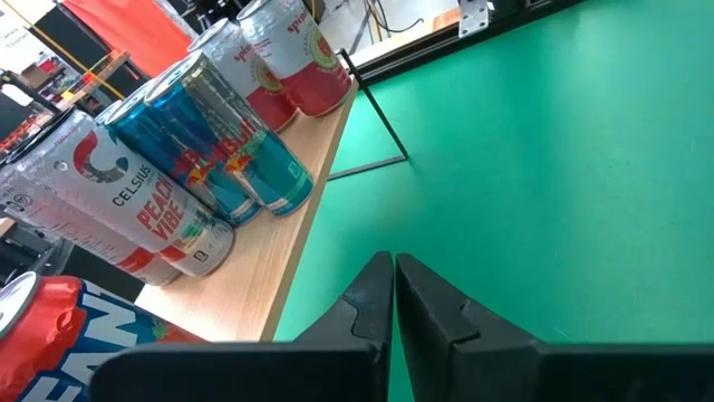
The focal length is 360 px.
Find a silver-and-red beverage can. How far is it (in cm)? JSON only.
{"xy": [75, 160], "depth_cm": 23.2}
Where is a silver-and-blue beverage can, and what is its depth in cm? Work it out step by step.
Location: (209, 116)
Edge pixels: (209, 160), (257, 117)
Span in pixels = sqrt((257 - 209)^2 + (160 - 117)^2) = 64 px
Physical span: about 4.8 cm
Depth = focal length * physical span / span in pixels = 360 * 4.8 / 64 = 27.0 cm
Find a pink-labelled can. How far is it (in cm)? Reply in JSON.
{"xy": [281, 31], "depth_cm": 33.4}
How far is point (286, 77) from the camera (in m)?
0.358
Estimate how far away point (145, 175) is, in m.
0.268
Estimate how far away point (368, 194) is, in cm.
51.8
